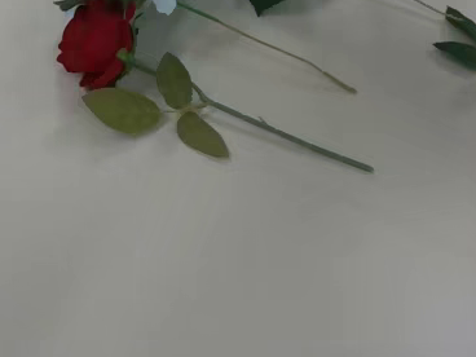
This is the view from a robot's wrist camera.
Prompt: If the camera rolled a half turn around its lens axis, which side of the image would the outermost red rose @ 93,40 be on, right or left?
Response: Right.

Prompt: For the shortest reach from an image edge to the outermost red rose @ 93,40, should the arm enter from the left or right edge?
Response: Left.

